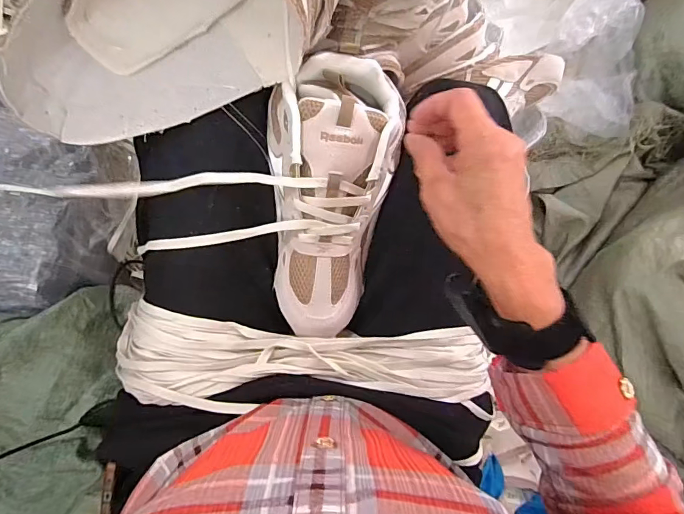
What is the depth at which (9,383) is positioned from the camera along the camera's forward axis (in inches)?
23.01

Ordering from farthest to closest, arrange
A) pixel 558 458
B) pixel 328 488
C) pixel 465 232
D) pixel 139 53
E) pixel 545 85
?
pixel 545 85, pixel 139 53, pixel 558 458, pixel 465 232, pixel 328 488

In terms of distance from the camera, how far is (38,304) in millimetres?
601

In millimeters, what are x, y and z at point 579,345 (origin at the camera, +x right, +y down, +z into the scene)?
(144, 54, 266)

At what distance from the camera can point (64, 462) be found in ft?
2.043

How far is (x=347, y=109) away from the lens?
1.109 feet

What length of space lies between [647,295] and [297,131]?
548mm

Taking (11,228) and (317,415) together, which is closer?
(317,415)

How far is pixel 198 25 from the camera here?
0.343 meters

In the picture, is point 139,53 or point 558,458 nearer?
point 558,458

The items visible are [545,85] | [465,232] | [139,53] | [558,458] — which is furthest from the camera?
[545,85]

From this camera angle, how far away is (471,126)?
10.16 inches

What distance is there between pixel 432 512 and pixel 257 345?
0.223 m

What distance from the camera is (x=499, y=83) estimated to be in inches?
21.03

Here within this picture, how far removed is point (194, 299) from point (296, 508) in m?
0.312

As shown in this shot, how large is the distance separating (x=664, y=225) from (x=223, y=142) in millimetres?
634

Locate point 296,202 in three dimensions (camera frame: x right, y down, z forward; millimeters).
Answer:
(-38, -45, 361)

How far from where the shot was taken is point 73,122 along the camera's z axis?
357 mm

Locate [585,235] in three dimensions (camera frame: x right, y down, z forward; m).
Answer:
(0.419, -0.036, 0.754)

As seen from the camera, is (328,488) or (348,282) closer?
(328,488)

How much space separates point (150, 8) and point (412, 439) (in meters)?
0.387

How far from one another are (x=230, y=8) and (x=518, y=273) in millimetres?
291

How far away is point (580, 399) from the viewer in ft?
0.876
